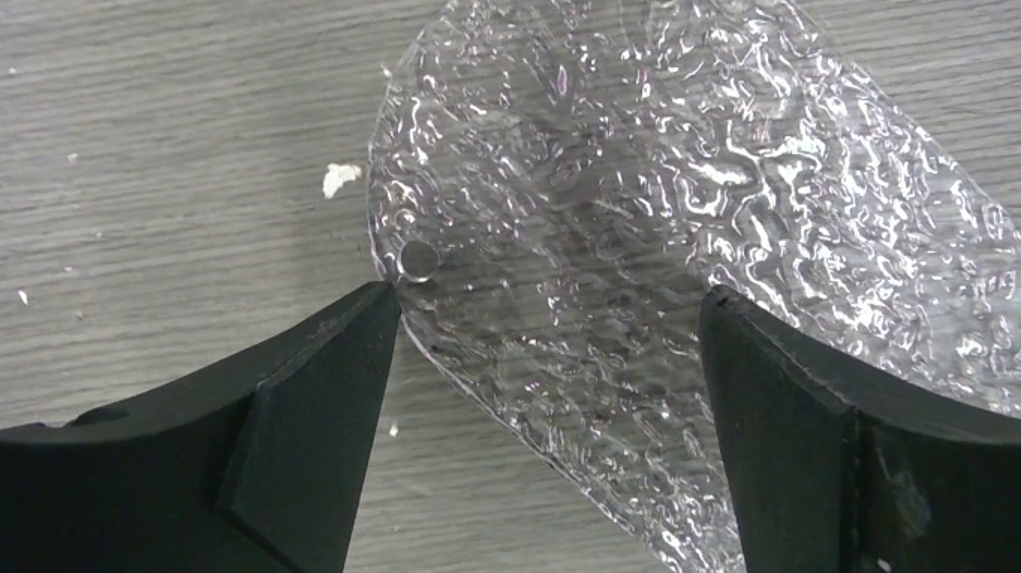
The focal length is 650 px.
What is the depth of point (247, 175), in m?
0.153
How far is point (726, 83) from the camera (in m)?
0.149
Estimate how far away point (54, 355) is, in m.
0.158
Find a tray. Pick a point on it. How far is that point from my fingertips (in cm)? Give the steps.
Where the fingertips would meet: at (543, 301), depth ≈ 14.9 cm
Tray: at (647, 199), depth ≈ 15.2 cm
Forward = object depth - fingertip depth = 15.2 - 14.9 = 0.3 cm
Right of the fingertips ≈ 2.4 cm
Down from the fingertips ≈ -2.3 cm
Total distance = √(forward² + right² + down²) = √(0.3² + 2.4² + (-2.3)²) = 3.3 cm
